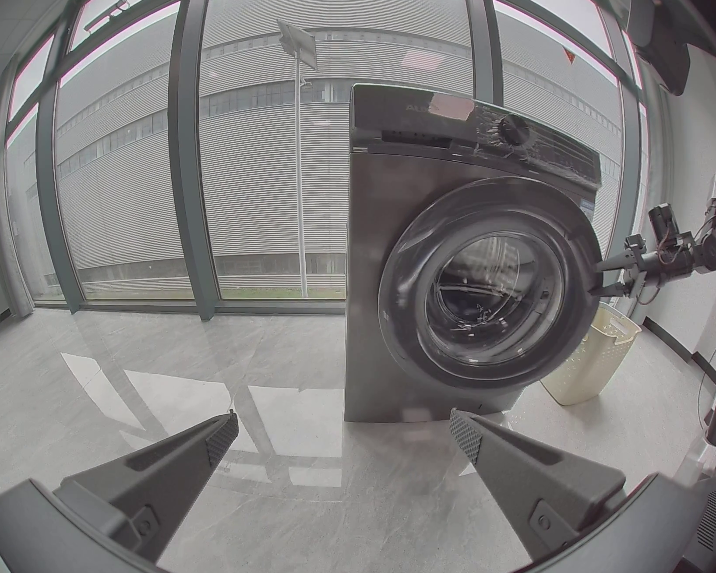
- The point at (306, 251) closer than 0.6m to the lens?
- no
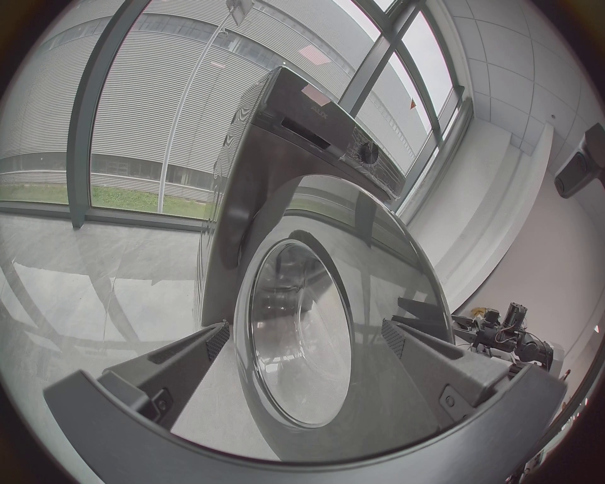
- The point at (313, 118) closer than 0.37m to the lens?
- yes
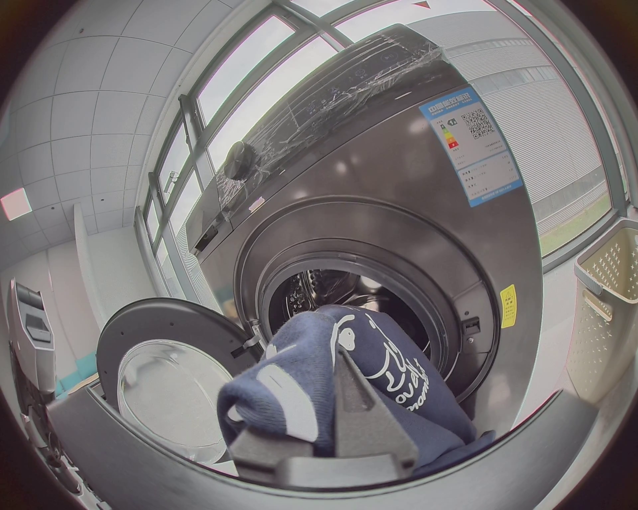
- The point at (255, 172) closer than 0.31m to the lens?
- yes
